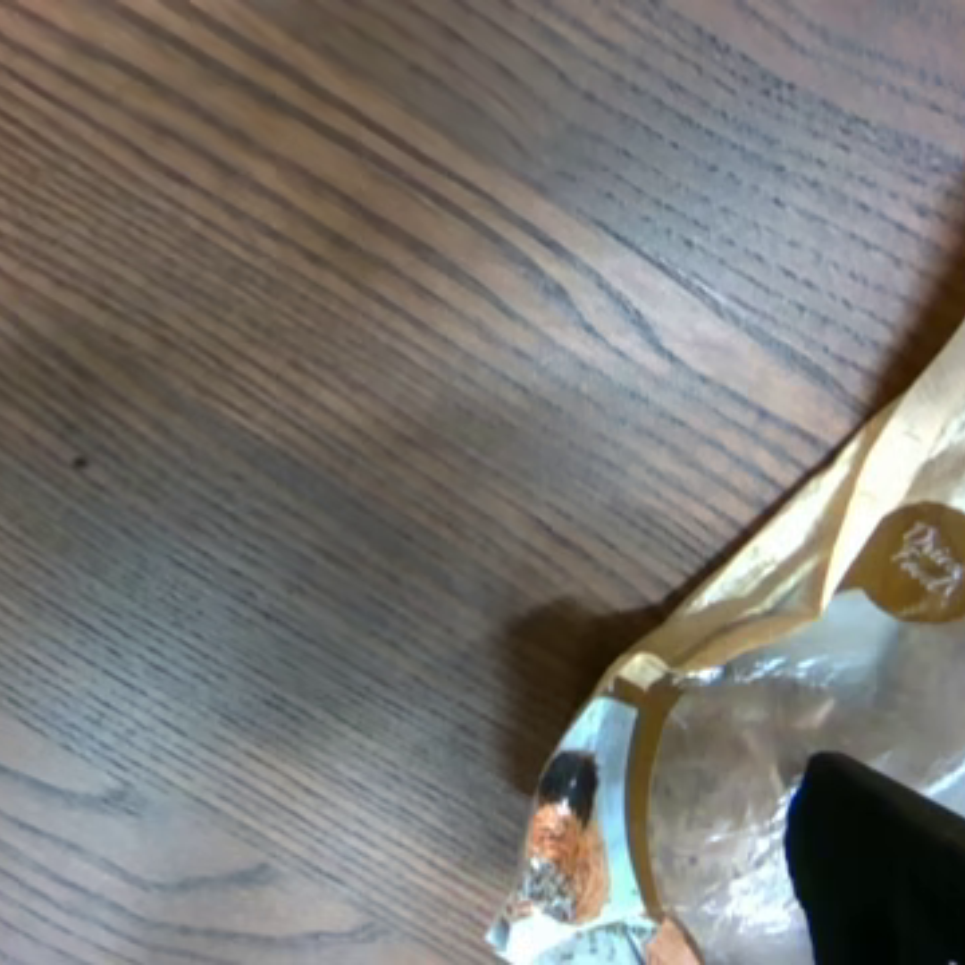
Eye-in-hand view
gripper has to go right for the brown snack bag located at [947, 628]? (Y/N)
Y.
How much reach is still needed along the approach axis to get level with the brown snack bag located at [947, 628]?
~6.1 cm.
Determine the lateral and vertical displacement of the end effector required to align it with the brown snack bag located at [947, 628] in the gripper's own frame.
Right: 10.8 cm, down: 2.2 cm.
